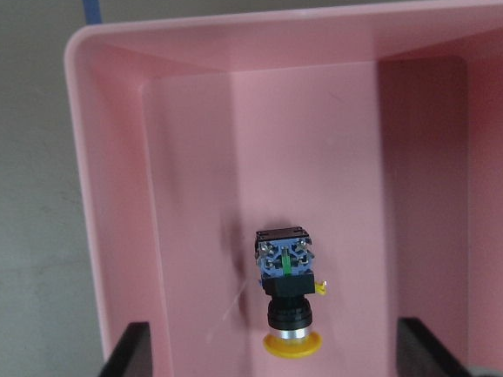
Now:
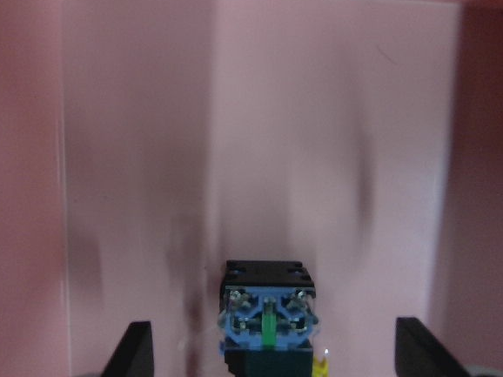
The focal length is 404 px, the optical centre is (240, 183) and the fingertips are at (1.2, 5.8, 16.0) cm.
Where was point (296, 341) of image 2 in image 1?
[303, 269]
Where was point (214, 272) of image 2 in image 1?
[249, 239]
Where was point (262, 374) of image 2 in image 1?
[286, 291]
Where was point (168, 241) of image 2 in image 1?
[219, 225]
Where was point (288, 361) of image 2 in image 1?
[300, 281]
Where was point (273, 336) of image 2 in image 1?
[289, 268]
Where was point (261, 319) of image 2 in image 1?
[281, 259]
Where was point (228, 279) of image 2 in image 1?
[259, 239]
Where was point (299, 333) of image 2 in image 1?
[304, 264]
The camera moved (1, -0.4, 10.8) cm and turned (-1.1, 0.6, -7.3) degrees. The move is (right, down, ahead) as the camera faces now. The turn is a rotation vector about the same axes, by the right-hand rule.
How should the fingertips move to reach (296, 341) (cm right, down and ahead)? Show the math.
Match in image 1: (303, 269)
Lens distortion: small
Without the rotation = (303, 269) rotated by (1.1, -0.6, 7.3) degrees = (288, 268)
Parallax in y = 268 − 341 = -73 px
Pixels from centre = 268 − 183 = 85 px
Depth = (focal length × move down − pixels from centre × move ahead) / parallax = (404 × (-0.4) − 85 × 10.8) / (-73) = (-161.6 − 918) / (-73) = -1079.6 / (-73) = 14.8 cm
Right of the camera = (x − centre x) × depth / focal length = (296 − 240) × 14.8 / 404 = 2.1 cm
Down from the camera = (y − centre y) × depth / focal length = (341 − 183) × 14.8 / 404 = 5.8 cm
Offset = (right, down, depth) − fingertips = (2.1, 5.8, 14.8) − (1.2, 5.8, 16.0) = (0.9, 0.0, -1.2) cm
Between the fingers? yes
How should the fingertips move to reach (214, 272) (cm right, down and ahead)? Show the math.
Match in image 1: (249, 239)
Lens distortion: small
Without the rotation = (249, 239) rotated by (1.1, -0.6, 7.3) degrees = (238, 232)
Parallax in y = 232 − 272 = -40 px
Pixels from centre = 232 − 183 = 49 px
Depth = (focal length × move down − pixels from centre × move ahead) / parallax = (404 × (-0.4) − 49 × 10.8) / (-40) = (-161.6 − 529.2) / (-40) = -690.8 / (-40) = 17.3 cm
Right of the camera = (x − centre x) × depth / focal length = (214 − 240) × 17.3 / 404 = -1.1 cm
Down from the camera = (y − centre y) × depth / focal length = (272 − 183) × 17.3 / 404 = 3.8 cm
Offset = (right, down, depth) − fingertips = (-1.1, 3.8, 17.3) − (1.2, 5.8, 16.0) = (-2.3, -2.0, 1.3) cm
Between the fingers? no
